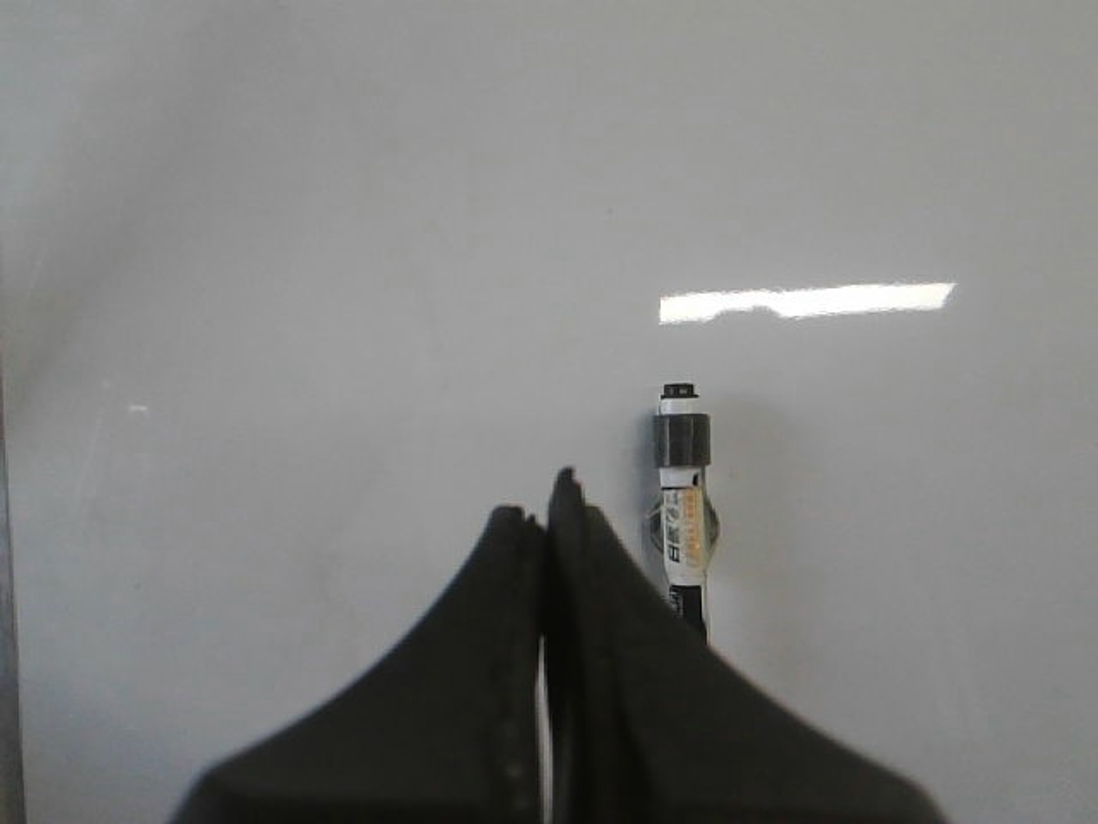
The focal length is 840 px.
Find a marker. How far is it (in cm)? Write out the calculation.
Location: (683, 527)
Edge pixels: (654, 509), (712, 509)
Size in pixels = 712 - 654 = 58 px
Actual size ~ 2.4 cm
Distance = focal length * actual size / size in pixels = 840 * 2.4 / 58 = 34.8 cm
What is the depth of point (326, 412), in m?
0.38
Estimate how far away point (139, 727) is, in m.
0.37
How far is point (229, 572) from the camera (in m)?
0.38
